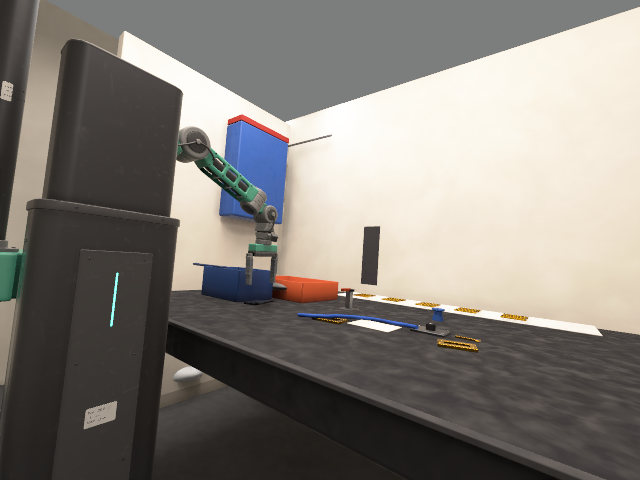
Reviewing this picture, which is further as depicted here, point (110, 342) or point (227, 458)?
point (227, 458)

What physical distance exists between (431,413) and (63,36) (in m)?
3.130

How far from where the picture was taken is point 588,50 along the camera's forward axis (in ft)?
4.611

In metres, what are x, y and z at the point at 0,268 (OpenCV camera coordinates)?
(-0.519, 0.046, 0.485)

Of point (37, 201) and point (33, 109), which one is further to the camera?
point (33, 109)

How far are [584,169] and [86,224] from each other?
1853 millimetres

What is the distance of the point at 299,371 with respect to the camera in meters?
0.493

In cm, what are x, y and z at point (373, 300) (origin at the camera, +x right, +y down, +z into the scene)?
(27.5, 31.1, 153.6)

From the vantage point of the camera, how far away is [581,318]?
4.363ft

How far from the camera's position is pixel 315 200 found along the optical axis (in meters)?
2.355

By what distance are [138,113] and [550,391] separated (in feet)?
2.921

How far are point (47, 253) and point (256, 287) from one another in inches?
33.33

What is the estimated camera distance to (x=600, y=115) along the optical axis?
53.42 inches

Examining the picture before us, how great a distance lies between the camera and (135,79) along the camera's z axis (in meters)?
0.569

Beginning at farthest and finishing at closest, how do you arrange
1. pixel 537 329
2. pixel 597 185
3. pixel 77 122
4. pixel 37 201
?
pixel 597 185, pixel 537 329, pixel 77 122, pixel 37 201

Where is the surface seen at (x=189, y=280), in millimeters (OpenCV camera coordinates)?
(-833, 258, 1906)

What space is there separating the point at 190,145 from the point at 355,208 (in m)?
1.389

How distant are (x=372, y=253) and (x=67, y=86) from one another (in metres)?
1.724

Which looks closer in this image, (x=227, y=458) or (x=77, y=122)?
(x=77, y=122)

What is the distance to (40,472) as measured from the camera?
45.9 cm

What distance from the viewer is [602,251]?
1.309m

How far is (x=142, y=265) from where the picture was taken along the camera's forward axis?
0.567 meters

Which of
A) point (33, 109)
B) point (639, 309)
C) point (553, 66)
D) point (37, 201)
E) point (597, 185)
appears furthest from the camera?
point (33, 109)
